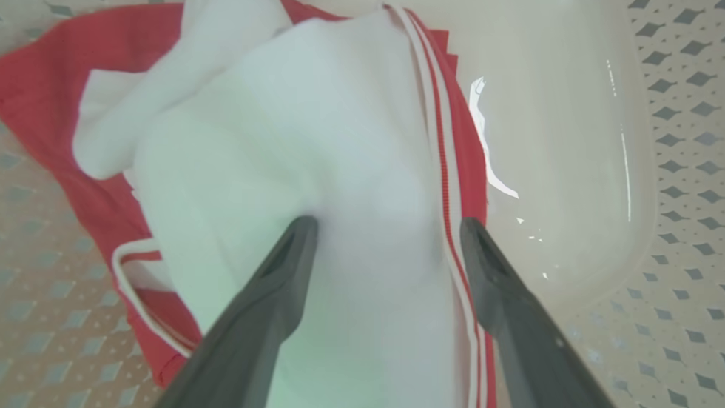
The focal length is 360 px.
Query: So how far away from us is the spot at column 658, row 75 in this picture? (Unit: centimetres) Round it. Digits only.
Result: 15
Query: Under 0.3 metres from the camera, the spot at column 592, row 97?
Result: yes
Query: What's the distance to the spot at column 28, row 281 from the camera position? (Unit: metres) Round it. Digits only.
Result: 0.13
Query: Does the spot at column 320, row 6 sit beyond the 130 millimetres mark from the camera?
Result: yes
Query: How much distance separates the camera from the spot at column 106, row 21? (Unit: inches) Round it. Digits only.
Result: 6
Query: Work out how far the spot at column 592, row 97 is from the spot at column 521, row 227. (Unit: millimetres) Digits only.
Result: 79
